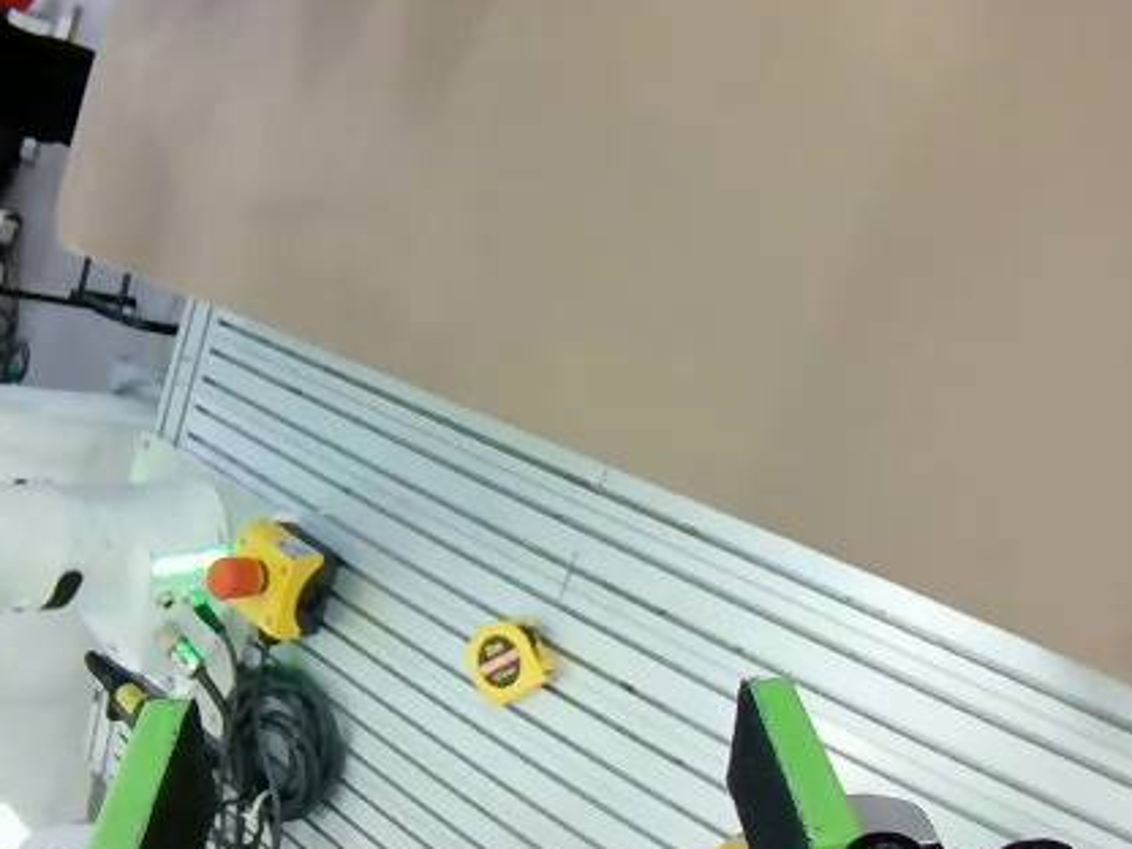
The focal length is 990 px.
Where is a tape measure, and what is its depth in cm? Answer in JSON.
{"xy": [512, 665], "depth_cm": 71.3}
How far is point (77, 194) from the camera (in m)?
0.904
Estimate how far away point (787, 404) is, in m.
0.472
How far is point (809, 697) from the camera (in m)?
0.588
